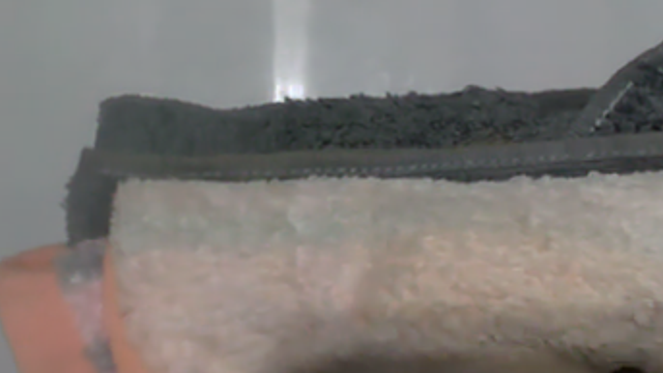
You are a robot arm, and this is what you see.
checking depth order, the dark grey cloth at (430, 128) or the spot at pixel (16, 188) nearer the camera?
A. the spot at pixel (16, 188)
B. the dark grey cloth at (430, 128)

B

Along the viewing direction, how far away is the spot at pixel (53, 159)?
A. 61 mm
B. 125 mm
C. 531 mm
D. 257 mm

D

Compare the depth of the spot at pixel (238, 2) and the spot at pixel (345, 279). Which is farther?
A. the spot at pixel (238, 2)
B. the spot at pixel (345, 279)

A

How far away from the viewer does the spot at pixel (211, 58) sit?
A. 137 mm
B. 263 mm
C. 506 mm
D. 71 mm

B

